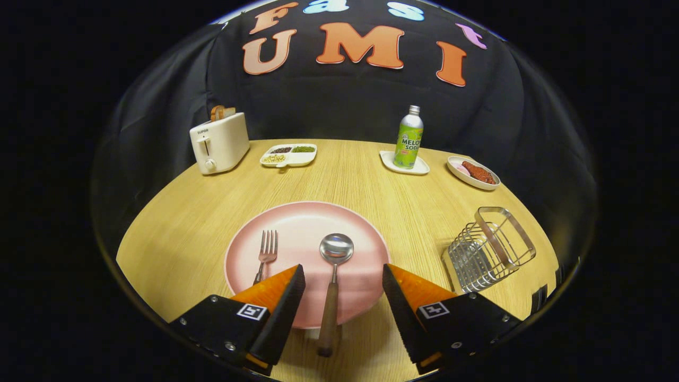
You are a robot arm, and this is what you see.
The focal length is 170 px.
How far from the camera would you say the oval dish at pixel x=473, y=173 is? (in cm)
42.0 cm
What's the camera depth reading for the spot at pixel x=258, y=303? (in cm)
7.7 cm
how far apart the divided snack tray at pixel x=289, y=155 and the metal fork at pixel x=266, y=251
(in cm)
33.4 cm
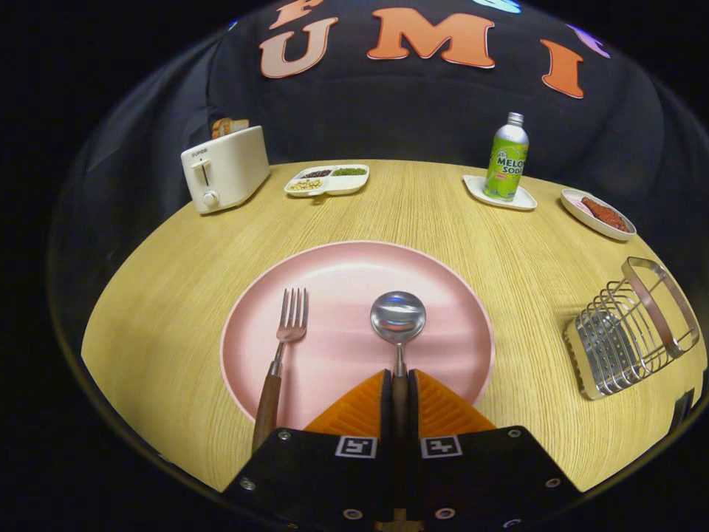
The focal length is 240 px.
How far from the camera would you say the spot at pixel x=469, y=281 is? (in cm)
22.4 cm
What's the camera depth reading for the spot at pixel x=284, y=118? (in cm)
64.4 cm
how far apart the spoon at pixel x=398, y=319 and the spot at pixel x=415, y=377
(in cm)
5.7 cm
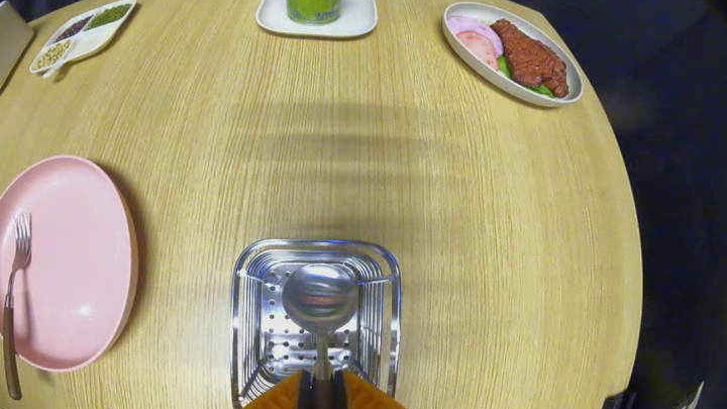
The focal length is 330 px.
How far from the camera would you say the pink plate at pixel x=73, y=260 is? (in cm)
19.4 cm
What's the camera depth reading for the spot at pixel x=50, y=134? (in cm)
23.0 cm
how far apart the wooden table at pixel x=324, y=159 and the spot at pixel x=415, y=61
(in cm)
17.6 cm
